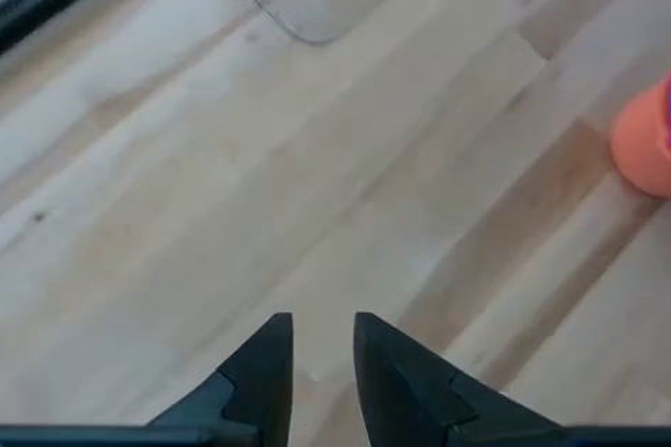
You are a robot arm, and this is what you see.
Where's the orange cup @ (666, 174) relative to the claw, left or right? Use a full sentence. The side of the gripper that the orange cup @ (666, 174) is on is the right.
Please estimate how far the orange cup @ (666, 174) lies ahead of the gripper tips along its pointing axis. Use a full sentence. Measured along the approach axis, the fingertips are short of the orange cup @ (666, 174) by 20.1 centimetres.
